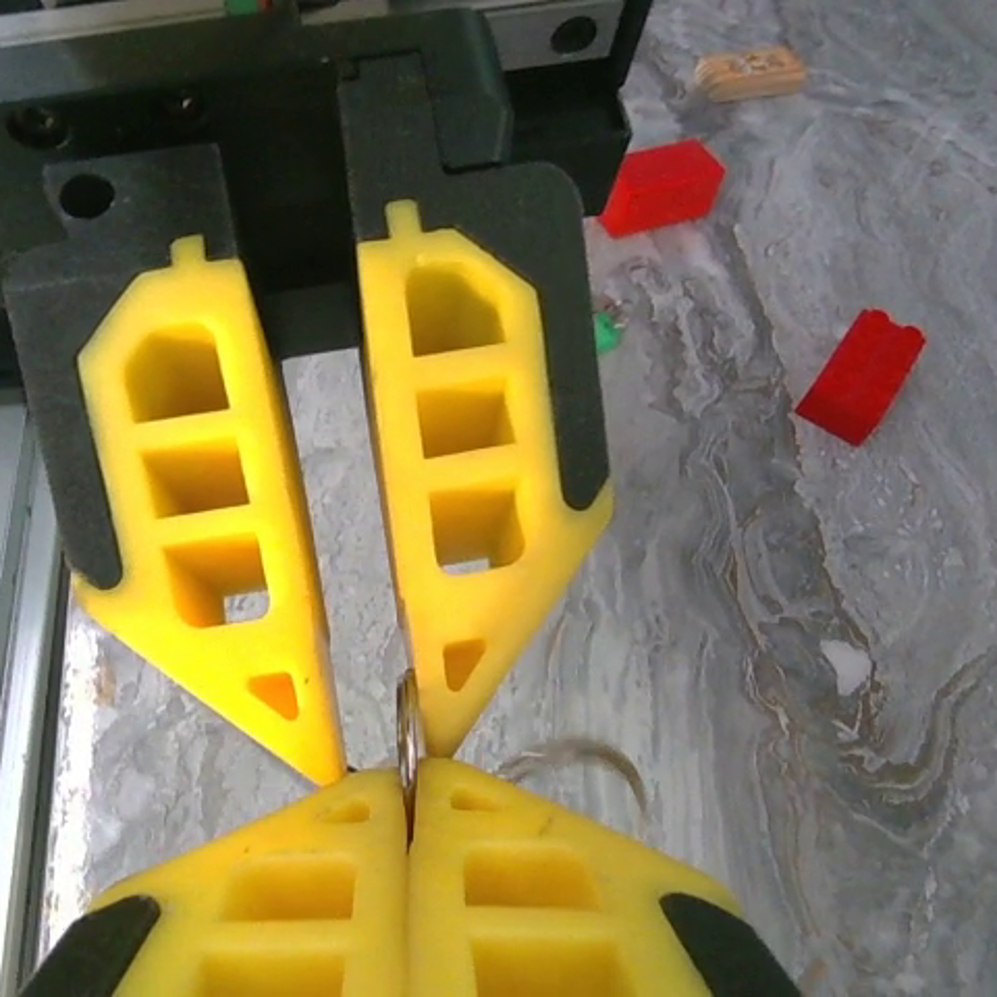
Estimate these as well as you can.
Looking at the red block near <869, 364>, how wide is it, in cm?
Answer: 3.1 cm
